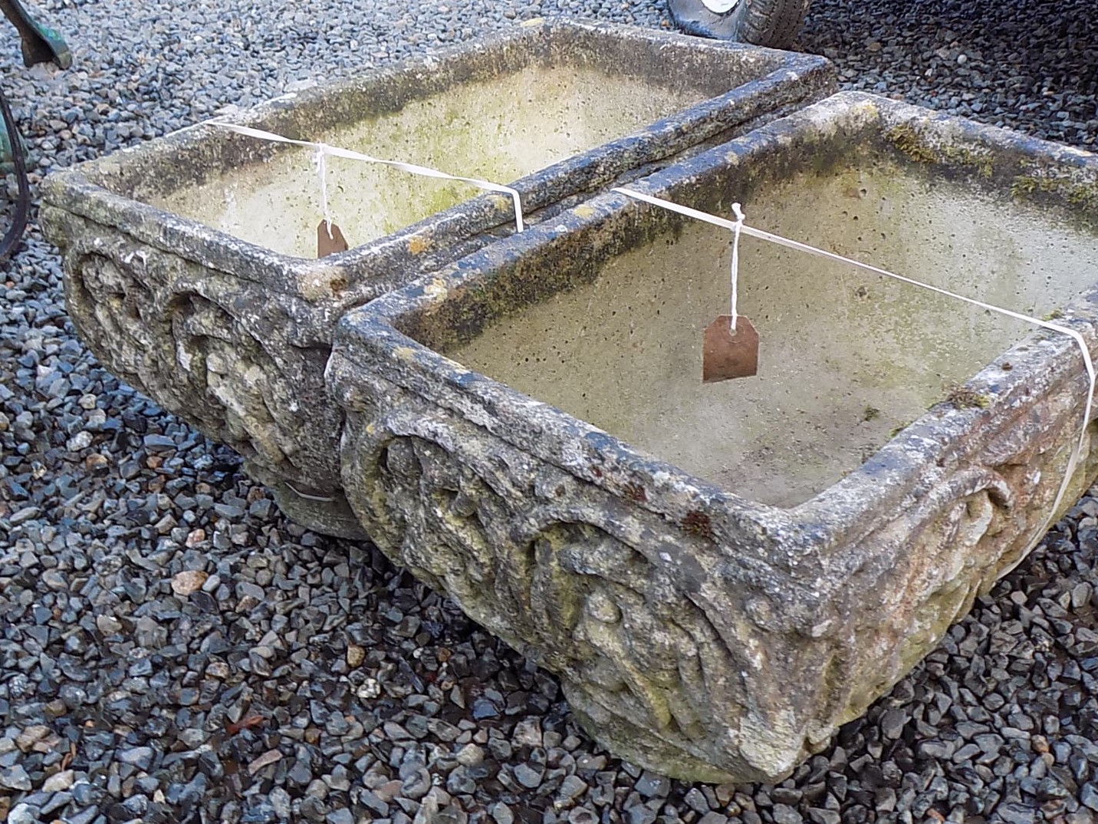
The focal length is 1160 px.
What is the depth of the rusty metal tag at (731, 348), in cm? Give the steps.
Edge pixels: (728, 315), (728, 380)
Actual span ≈ 11.7 cm
Span in pixels = 380 − 315 = 65 px
Distance = focal length × actual span ÷ span in pixels = 1160 × 11.7 ÷ 65 = 208.8 cm
